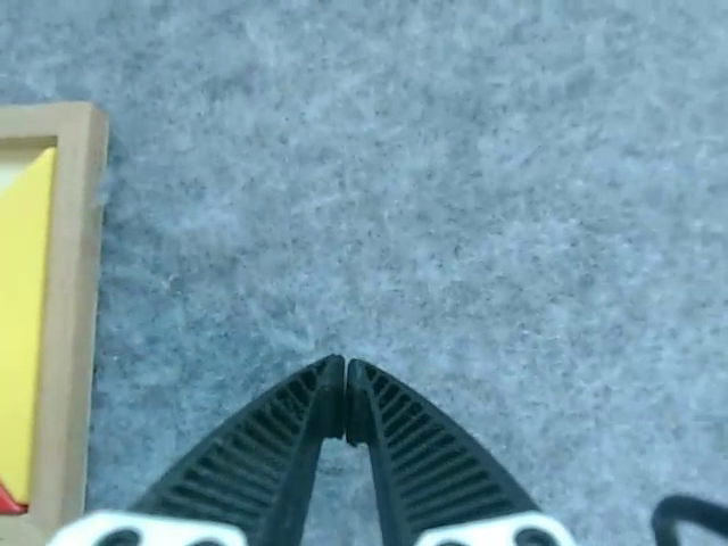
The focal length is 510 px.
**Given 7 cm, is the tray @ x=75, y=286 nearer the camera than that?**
No

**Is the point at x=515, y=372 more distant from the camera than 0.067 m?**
Yes

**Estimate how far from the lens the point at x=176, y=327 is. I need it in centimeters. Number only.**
14.3

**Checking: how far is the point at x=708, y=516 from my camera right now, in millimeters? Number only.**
125

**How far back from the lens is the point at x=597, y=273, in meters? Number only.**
0.136

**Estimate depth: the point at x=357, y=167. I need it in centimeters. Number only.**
14.5

